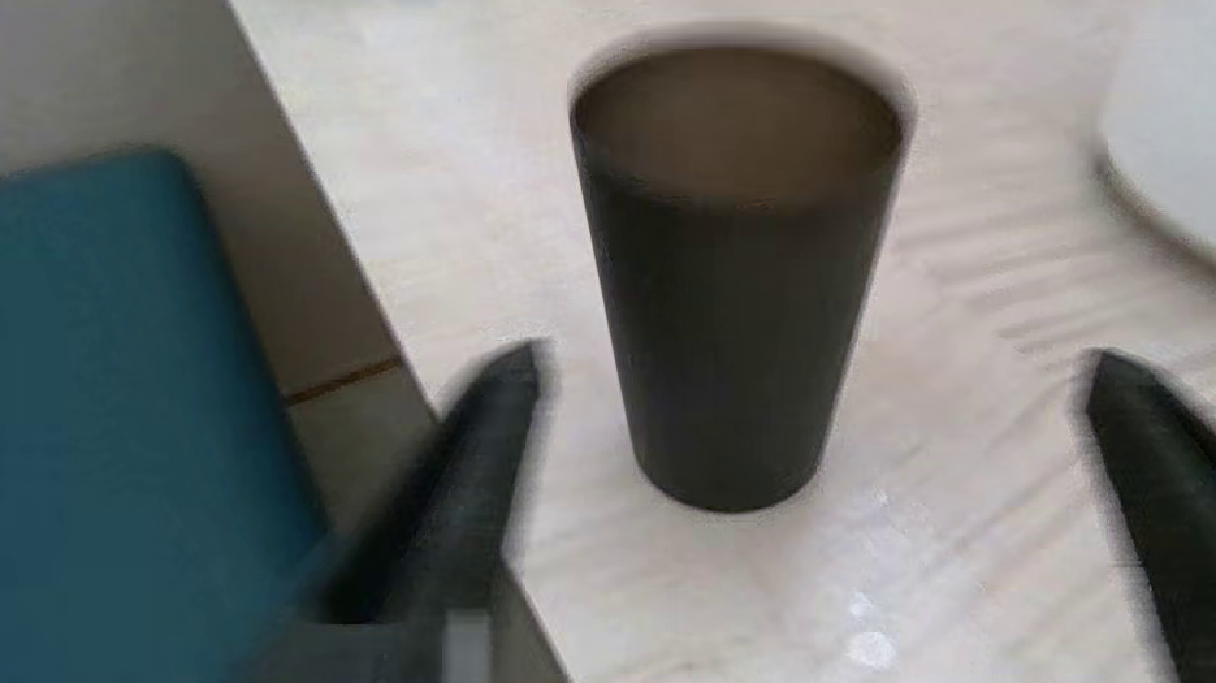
9.6 centimeters of clearance, enough for the dark tapered cup? True or false? -> true
At what distance from the camera does the dark tapered cup appear, in centimetres? Just the number. -> 21.6
